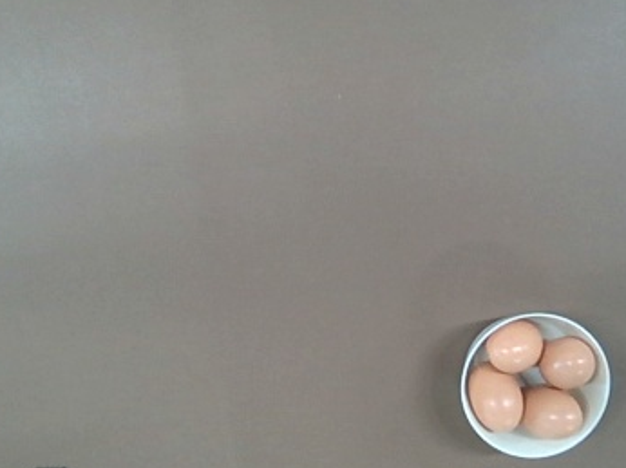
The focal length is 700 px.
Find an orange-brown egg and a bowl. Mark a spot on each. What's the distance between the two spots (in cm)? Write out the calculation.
Orange-brown egg: at (494, 393), depth: about 55.0 cm
Bowl: at (514, 443), depth: about 55.6 cm
Gap in the image plane: about 4.5 cm
Depth gap = 55.6 - 55.0 = 0.6 cm
Distance = sqrt(gap in the image plane^2 + depth gap^2) = sqrt(4.5^2 + 0.6^2) = 4.5 cm
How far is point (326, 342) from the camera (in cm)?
59.3
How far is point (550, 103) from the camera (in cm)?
57.1
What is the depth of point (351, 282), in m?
0.59
